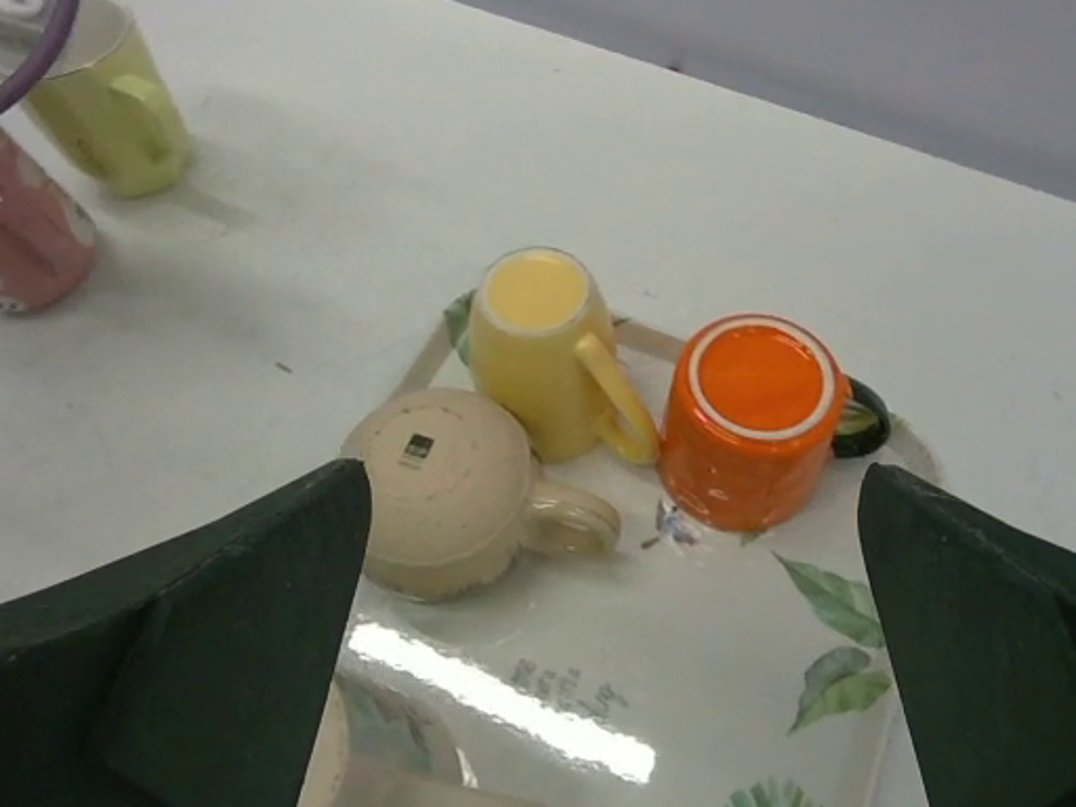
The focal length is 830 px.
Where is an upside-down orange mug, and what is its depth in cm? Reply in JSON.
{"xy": [751, 415], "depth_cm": 38.6}
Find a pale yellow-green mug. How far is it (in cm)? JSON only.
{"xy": [110, 95], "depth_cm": 49.2}
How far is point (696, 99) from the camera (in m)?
0.62
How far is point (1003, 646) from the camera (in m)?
0.09
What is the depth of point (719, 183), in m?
0.58
